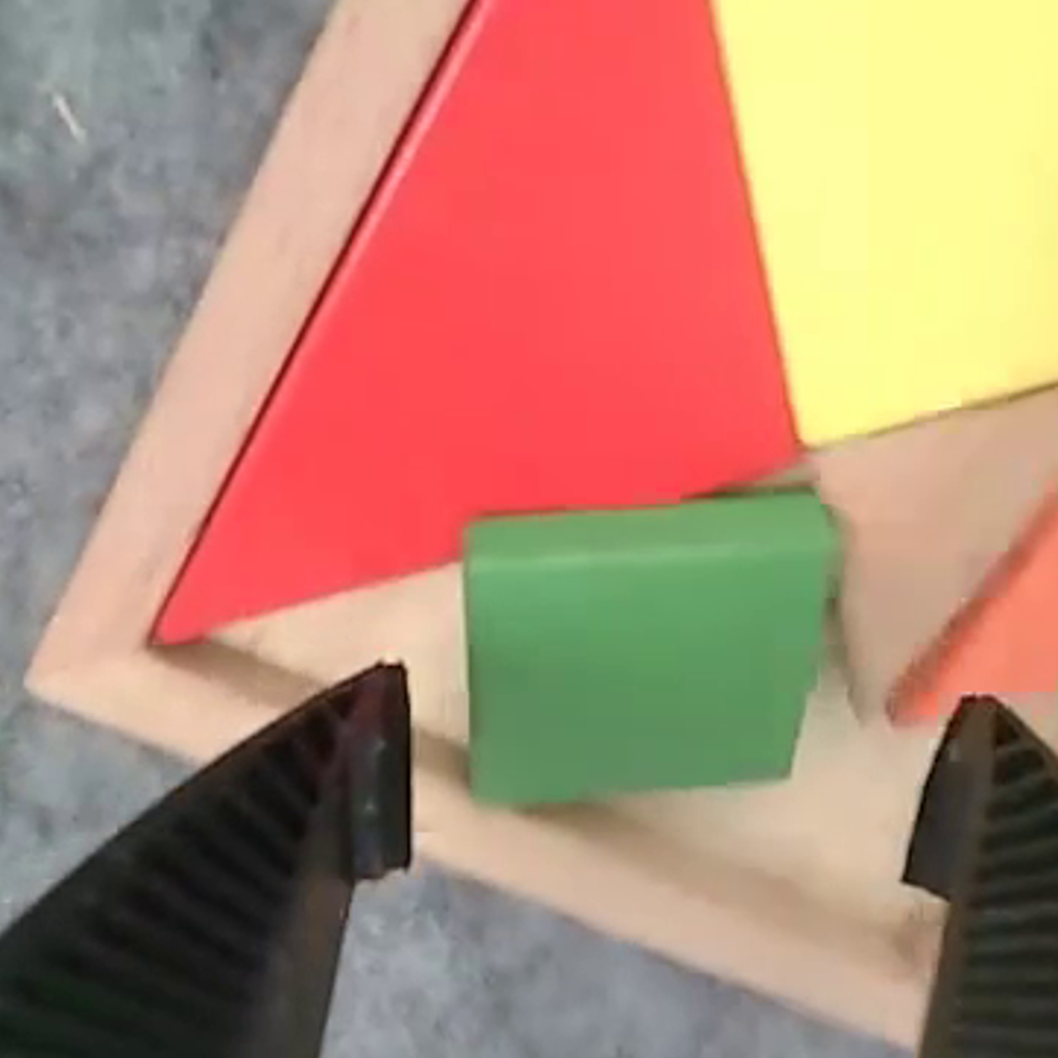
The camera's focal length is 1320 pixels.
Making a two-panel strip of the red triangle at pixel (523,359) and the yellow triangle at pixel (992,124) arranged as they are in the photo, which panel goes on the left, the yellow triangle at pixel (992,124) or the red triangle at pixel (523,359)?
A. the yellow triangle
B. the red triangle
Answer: B
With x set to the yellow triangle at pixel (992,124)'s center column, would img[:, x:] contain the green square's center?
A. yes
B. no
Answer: B
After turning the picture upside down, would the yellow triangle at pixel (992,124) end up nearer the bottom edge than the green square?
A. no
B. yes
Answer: B
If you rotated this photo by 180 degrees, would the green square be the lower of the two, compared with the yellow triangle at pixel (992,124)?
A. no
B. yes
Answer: A
